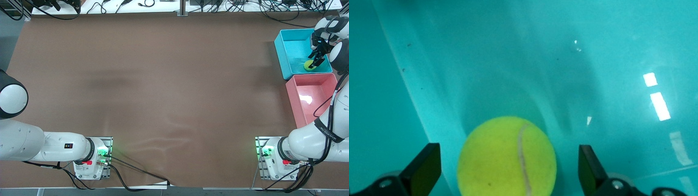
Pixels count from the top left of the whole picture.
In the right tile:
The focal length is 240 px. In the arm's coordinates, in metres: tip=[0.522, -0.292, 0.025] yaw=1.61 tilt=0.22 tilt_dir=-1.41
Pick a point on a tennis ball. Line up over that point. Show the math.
Tennis ball: pixel (507, 163)
Going straight down, the gripper lands at: (511, 149)
Offset right in the image ≈ 0.004 m
Offset up in the image ≈ 0.005 m, after correcting for the viewing angle (in raw pixels, the point is below the landing spot)
Image right, in the arm's axes = (cos(yaw), sin(yaw)) = (cos(1.61), sin(1.61)) = (-0.039, 0.999)
Image up, in the arm's axes = (-sin(yaw), cos(yaw)) = (-0.999, -0.039)
Move = offset right * image right + offset up * image up = 0.004 * (-0.039, 0.999) + 0.005 * (-0.999, -0.039) = (-0.005, 0.004) m
Target = tip + move = (0.522, -0.292) + (-0.005, 0.004) = (0.517, -0.288) m
Distance to move = sqrt((-0.005)^2 + 0.004^2) = 0.006 m
Lined up to begin with (within 0.02 m)? 0.006 < 0.02, so yes
